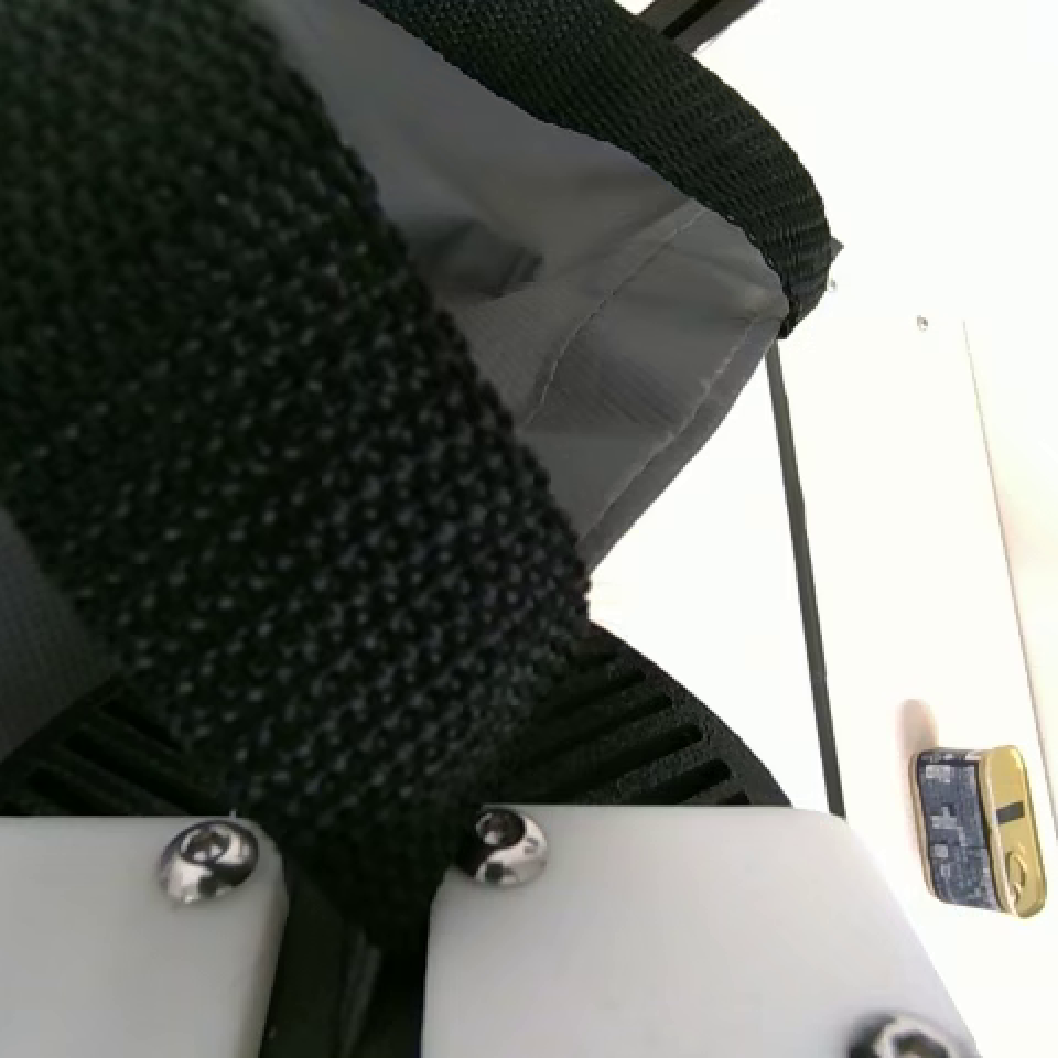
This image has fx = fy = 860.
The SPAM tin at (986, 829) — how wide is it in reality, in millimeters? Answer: approximately 68 millimeters
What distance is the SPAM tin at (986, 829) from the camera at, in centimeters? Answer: approximately 49 centimeters
